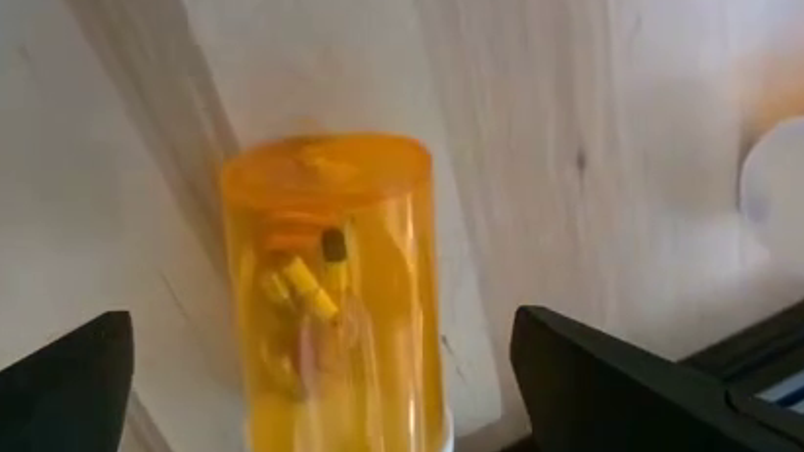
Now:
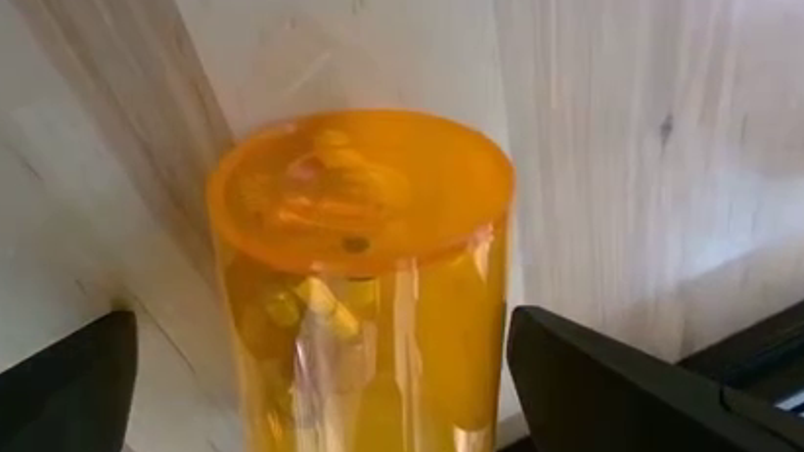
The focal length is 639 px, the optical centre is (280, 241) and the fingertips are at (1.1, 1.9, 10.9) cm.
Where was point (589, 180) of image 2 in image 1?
[523, 202]
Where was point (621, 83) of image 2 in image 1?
[535, 120]
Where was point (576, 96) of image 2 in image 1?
[500, 129]
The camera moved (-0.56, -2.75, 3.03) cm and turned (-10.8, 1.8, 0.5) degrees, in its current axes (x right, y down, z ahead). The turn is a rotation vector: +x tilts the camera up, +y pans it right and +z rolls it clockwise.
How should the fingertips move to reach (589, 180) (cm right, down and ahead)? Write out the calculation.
In image 1: (523, 202)
Lens distortion: small
Corrected for the turn = (523, 202) rotated by (10.8, -1.8, -0.5) degrees = (506, 77)
Disparity in y = 77 - 180 = -103 px
Pixels from centre = 77 - 241 = -164 px
Depth = (focal length × move down - pixels from centre × move ahead) / disparity = (639 × (-2.75) - (-164) × 3.03) / (-103) = (-1757.25 - (-496.92)) / (-103) = -1260.33 / (-103) = 12.2 cm
Right of the camera = (x - centre x) × depth / focal length = (589 - 280) × 12.2 / 639 = 5.9 cm
Down from the camera = (y - centre y) × depth / focal length = (180 - 241) × 12.2 / 639 = -1.2 cm
From the fingertips = (right, down, depth) - fingertips = (5.9, -1.2, 12.2) - (1.1, 1.9, 10.9) = (4.8, -3.1, 1.3) cm
Between the fingers? no
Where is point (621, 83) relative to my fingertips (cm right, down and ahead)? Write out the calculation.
In image 1: (535, 120)
Lens distortion: small
Corrected for the turn = (535, 120) rotated by (10.8, -1.8, -0.5) degrees = (524, -11)
Disparity in x = 524 - 621 = -97 px
Pixels from centre = 524 - 280 = 244 px
Depth = (focal length × move right - pixels from centre × move ahead) / disparity = (639 × (-0.56) - 244 × 3.03) / (-97) = (-357.84 - 739.32) / (-97) = -1097.16 / (-97) = 11.3 cm
Right of the camera = (x - centre x) × depth / focal length = (621 - 280) × 11.3 / 639 = 6.0 cm
Down from the camera = (y - centre y) × depth / focal length = (83 - 241) × 11.3 / 639 = -2.8 cm
From the fingertips = (right, down, depth) - fingertips = (6.0, -2.8, 11.3) - (1.1, 1.9, 10.9) = (4.9, -4.7, 0.4) cm
Between the fingers? no
